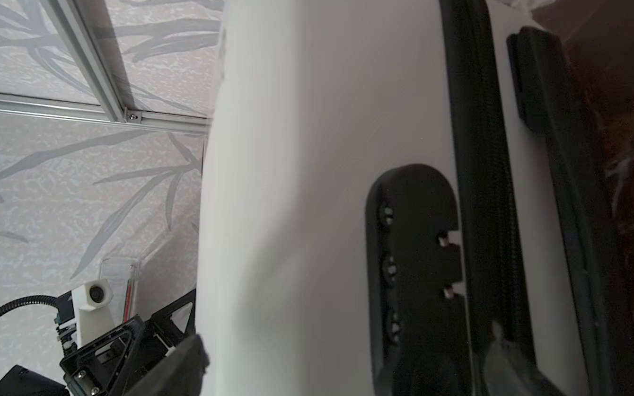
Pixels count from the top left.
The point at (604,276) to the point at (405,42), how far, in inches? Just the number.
4.6
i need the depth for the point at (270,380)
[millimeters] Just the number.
107
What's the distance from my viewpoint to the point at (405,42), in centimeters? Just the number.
12.2
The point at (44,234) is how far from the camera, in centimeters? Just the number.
71.8
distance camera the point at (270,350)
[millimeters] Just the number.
108
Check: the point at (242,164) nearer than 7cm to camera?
No.
